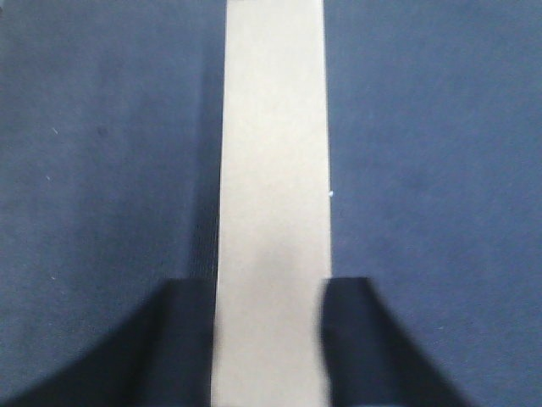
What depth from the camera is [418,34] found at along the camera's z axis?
423 mm

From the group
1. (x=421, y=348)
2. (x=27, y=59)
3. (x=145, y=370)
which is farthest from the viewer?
(x=27, y=59)

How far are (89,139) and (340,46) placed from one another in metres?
0.26

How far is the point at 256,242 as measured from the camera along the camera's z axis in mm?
186

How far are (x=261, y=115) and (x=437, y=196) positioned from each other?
0.23 metres

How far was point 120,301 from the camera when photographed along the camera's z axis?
332 millimetres

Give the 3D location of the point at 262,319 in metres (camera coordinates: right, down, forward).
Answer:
(0.001, 0.055, 0.172)

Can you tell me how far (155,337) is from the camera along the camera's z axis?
8.4 centimetres

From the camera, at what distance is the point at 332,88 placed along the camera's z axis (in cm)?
39.6

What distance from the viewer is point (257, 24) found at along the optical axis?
0.22 meters

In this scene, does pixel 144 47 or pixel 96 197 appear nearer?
pixel 96 197

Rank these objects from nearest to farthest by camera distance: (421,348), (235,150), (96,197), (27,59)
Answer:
(235,150)
(421,348)
(96,197)
(27,59)

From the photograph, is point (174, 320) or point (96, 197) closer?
point (174, 320)

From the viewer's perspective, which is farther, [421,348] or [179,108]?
[179,108]

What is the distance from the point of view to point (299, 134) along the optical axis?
0.20 meters

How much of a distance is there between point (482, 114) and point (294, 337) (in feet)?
1.05

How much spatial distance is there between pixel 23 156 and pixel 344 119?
0.28 metres

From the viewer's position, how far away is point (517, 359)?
32.0 centimetres

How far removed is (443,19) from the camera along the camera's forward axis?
429mm

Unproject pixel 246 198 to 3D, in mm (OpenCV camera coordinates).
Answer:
(-6, 6, 194)

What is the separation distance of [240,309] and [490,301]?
0.832ft

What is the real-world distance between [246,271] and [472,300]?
0.785 ft

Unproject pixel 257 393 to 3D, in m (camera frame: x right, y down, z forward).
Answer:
(-0.001, 0.081, 0.164)
